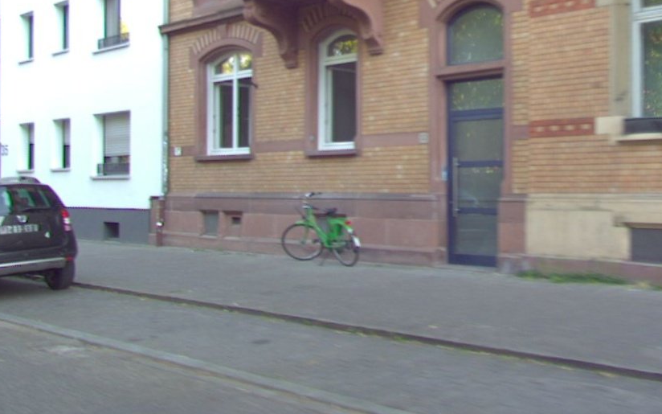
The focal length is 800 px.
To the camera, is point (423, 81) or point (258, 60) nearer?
point (423, 81)

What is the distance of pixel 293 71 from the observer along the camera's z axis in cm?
1477

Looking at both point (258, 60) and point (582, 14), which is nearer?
point (582, 14)

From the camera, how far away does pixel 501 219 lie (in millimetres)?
11245

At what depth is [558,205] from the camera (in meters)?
10.5

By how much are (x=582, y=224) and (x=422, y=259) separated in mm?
2838

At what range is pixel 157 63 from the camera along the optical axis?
18.0 meters

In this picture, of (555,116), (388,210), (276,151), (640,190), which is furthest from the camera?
(276,151)

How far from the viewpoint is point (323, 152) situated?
46.0ft

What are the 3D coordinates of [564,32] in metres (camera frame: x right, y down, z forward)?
(3.16, -2.30, 10.49)

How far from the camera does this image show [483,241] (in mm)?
12726

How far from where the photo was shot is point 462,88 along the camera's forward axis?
12.5m

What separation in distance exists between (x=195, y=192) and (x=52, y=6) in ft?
26.4

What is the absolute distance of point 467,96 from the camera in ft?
41.3

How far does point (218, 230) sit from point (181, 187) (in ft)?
5.56

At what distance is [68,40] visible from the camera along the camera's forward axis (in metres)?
21.1

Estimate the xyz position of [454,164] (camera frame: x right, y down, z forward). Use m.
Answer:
(1.88, -0.63, 12.02)

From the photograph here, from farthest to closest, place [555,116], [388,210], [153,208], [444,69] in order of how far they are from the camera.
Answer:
1. [153,208]
2. [388,210]
3. [444,69]
4. [555,116]

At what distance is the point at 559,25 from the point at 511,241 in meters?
3.00

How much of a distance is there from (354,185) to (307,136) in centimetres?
151

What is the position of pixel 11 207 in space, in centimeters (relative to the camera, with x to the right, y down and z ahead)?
(-428, -2, 1152)

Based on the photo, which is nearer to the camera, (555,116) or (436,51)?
(555,116)

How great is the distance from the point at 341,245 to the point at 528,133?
360 cm
